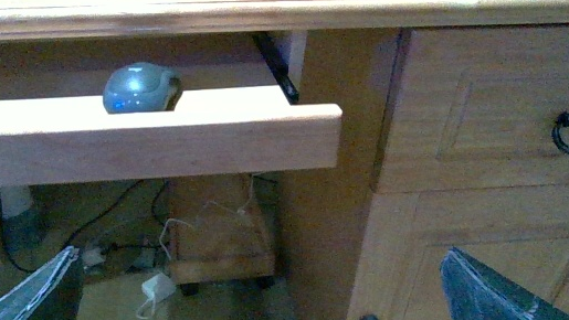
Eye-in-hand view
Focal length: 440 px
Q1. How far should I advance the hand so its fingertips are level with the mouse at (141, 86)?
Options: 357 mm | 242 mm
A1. 242 mm

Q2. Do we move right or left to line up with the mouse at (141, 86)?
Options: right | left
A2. left

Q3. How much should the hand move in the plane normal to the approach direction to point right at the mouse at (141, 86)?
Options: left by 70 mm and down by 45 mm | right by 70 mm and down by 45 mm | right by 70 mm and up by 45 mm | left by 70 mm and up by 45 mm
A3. left by 70 mm and down by 45 mm

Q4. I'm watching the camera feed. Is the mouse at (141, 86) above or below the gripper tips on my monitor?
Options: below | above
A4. above

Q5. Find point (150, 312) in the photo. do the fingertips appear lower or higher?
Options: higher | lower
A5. higher

